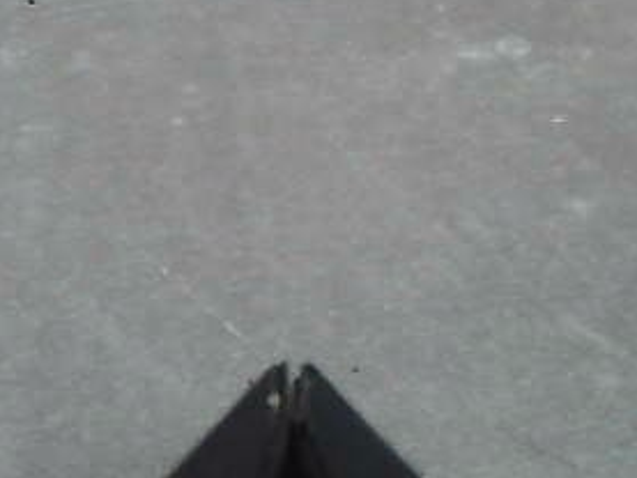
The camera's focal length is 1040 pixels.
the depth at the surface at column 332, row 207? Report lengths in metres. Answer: 0.336 m
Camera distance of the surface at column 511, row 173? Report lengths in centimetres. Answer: 35.5 cm
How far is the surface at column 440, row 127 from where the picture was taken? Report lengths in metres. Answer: 0.376 m
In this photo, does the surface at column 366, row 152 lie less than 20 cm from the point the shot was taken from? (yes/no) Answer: no
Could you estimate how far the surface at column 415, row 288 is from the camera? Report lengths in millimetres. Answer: 306 mm
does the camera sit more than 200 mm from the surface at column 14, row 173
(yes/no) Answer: yes
